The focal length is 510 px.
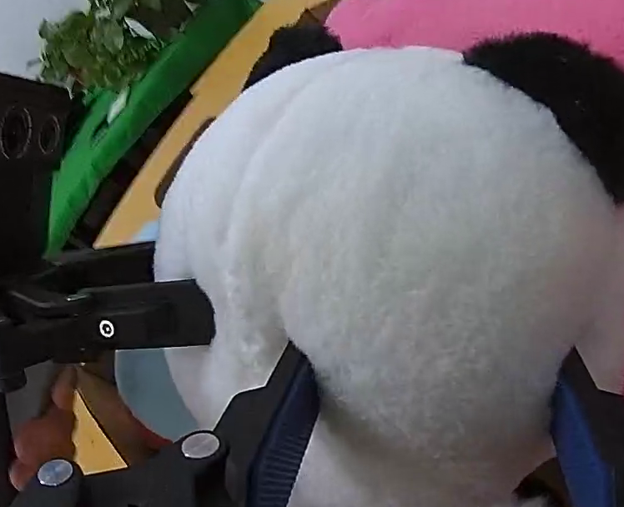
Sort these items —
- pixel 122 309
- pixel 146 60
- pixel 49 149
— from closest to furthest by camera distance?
pixel 122 309
pixel 49 149
pixel 146 60

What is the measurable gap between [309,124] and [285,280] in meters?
0.035

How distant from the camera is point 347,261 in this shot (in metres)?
0.106

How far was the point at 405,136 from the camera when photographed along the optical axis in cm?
10.4

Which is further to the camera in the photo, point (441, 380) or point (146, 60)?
point (146, 60)

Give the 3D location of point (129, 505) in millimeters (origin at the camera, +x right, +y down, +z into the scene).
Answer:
(-32, 42, 75)

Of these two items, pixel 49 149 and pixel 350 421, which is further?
pixel 49 149

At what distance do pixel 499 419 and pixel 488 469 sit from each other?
0.061 feet

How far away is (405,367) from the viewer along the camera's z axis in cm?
10.4

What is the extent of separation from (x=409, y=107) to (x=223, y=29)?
4.023 feet

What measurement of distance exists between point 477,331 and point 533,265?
0.018 meters

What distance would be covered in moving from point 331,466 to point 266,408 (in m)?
0.042

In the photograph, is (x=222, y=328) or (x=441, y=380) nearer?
(x=441, y=380)

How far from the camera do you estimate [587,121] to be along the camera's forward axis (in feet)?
0.321

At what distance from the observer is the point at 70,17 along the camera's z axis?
1949 millimetres

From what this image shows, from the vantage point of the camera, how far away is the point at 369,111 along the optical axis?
0.357 ft

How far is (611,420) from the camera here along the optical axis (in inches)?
3.02

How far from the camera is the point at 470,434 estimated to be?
0.107 m

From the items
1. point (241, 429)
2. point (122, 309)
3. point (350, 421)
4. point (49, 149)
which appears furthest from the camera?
point (49, 149)

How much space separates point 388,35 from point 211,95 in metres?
0.532

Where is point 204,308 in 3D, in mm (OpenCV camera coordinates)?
(-29, 15, 136)

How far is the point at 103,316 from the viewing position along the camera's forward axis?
0.136 meters

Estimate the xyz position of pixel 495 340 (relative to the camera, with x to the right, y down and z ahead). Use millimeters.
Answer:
(37, 18, 100)
